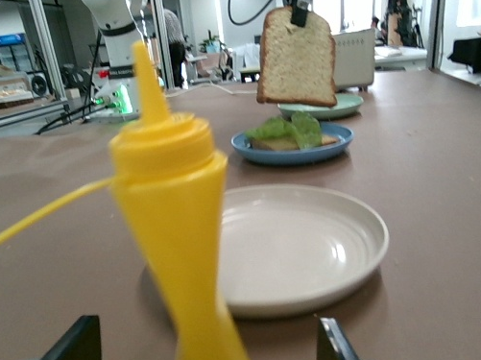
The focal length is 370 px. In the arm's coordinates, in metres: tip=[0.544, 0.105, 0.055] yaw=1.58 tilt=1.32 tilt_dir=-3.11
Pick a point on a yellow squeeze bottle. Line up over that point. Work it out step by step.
Yellow squeeze bottle: pixel (169, 181)
Spot straight below the gripper: below the image
Error right in the image ≈ 0.000 m
Error up in the image ≈ -0.029 m, after correcting for the viewing angle (in raw pixels, the point is above the landing spot)
Image right, in the arm's axes = (cos(yaw), sin(yaw)) = (cos(1.58), sin(1.58)) = (-0.009, 1.000)
Image up, in the arm's axes = (-sin(yaw), cos(yaw)) = (-1.000, -0.009)
Move = error right × image right + error up × image up = 0.000 × (-0.009, 1.000) + (-0.029) × (-1.000, -0.009) = (0.029, 0.000) m
Target = tip + move = (0.544, 0.105) + (0.029, 0.000) = (0.573, 0.105) m
Length of the move = √(0.029² + 0.000²) = 0.029 m
Lined up before the move (within 0.02 m)? 0.029 ≥ 0.02, so no
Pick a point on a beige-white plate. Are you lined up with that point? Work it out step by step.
Beige-white plate: pixel (301, 246)
Spot straight below the gripper: below the image
Error right in the image ≈ 0.064 m
Error up in the image ≈ 0.154 m
Image right, in the arm's axes = (cos(yaw), sin(yaw)) = (cos(1.58), sin(1.58)) = (-0.009, 1.000)
Image up, in the arm's axes = (-sin(yaw), cos(yaw)) = (-1.000, -0.009)
Move = error right × image right + error up × image up = 0.064 × (-0.009, 1.000) + 0.154 × (-1.000, -0.009) = (-0.155, 0.063) m
Target = tip + move = (0.544, 0.105) + (-0.155, 0.063) = (0.389, 0.168) m
Length of the move = √((-0.155)² + 0.063²) = 0.167 m
Lined up (within 0.02 m)? 0.167 ≥ 0.02, so no
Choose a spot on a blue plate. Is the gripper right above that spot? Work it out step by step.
Blue plate: pixel (307, 156)
Spot straight below the gripper: below the image
Error right in the image ≈ 0.113 m
Error up in the image ≈ 0.379 m
Image right, in the arm's axes = (cos(yaw), sin(yaw)) = (cos(1.58), sin(1.58)) = (-0.009, 1.000)
Image up, in the arm's axes = (-sin(yaw), cos(yaw)) = (-1.000, -0.009)
Move = error right × image right + error up × image up = 0.113 × (-0.009, 1.000) + 0.379 × (-1.000, -0.009) = (-0.380, 0.110) m
Target = tip + move = (0.544, 0.105) + (-0.380, 0.110) = (0.164, 0.215) m
Length of the move = √((-0.380)² + 0.110²) = 0.396 m
Lined up (within 0.02 m)? 0.396 ≥ 0.02, so no
